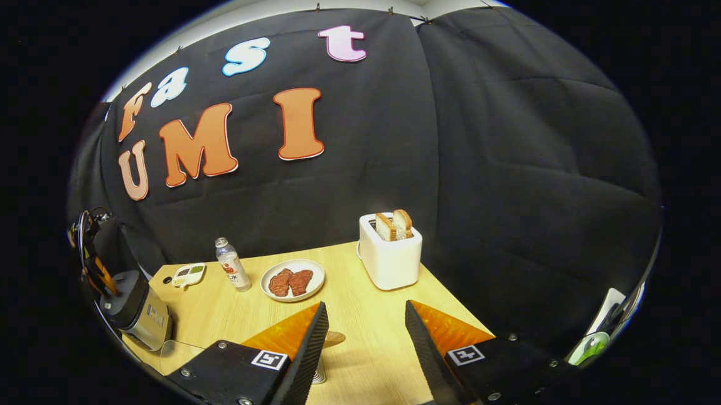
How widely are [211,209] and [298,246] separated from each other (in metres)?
0.399

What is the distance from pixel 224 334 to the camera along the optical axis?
30.1 centimetres

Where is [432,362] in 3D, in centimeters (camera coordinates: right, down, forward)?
(3.4, 8.5, 6.1)

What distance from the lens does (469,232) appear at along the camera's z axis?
673 mm

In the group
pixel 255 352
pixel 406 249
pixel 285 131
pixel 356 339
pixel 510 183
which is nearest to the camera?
pixel 255 352

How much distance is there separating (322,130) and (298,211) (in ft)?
1.129

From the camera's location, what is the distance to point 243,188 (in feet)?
2.108

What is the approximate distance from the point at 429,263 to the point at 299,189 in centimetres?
70.9

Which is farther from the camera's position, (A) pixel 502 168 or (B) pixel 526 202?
(A) pixel 502 168

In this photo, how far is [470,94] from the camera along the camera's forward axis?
572mm

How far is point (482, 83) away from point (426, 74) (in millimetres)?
277

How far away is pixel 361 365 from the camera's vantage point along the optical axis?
250mm

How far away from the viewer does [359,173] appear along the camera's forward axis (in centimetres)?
73.0

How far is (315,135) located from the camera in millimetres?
652

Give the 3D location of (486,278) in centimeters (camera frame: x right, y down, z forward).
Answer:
(46.9, 31.1, 58.9)

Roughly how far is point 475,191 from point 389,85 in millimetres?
560

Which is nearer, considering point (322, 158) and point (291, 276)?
point (291, 276)

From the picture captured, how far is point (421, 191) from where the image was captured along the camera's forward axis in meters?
0.808

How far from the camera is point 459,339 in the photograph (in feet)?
0.239

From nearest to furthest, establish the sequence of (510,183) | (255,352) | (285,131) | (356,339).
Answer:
(255,352)
(356,339)
(510,183)
(285,131)

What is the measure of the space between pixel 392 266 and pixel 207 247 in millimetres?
773

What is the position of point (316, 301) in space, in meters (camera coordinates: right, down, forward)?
(-0.113, 0.284, 0.449)

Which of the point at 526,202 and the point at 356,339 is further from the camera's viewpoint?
the point at 526,202
